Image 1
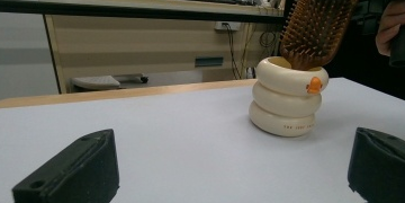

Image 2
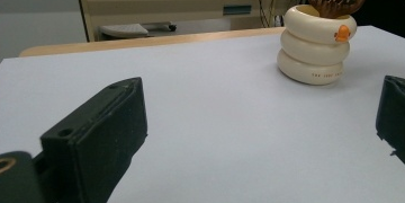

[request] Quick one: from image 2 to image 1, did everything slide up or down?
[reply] down
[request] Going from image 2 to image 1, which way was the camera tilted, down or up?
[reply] up
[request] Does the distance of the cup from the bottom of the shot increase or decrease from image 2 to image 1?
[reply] decrease
